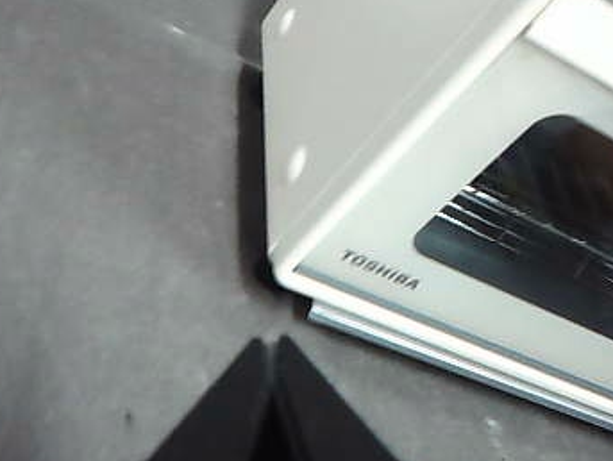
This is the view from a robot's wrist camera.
- camera range gap the spot at pixel column 526, row 408 over the spot at pixel column 428, row 315: 6.9 centimetres
- more distant: the spot at pixel column 370, row 436 or the spot at pixel column 338, row 261: The spot at pixel column 338, row 261
- Euclidean the spot at pixel column 526, row 408–the spot at pixel column 338, row 261: 16.5 centimetres
